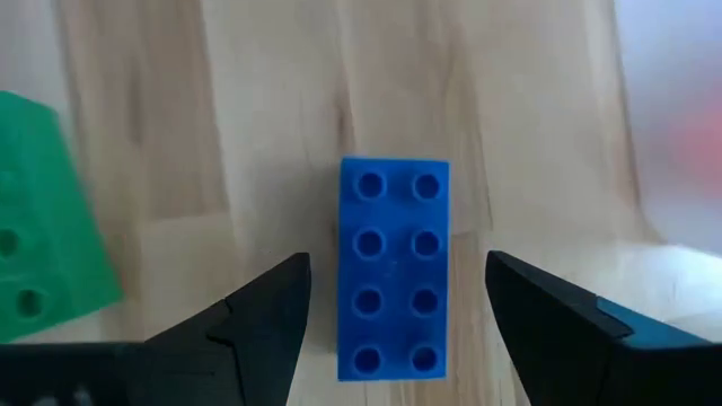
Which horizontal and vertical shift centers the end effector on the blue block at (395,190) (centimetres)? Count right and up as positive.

-0.3, +2.3

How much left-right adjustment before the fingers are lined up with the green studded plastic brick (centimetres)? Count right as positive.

-9.3

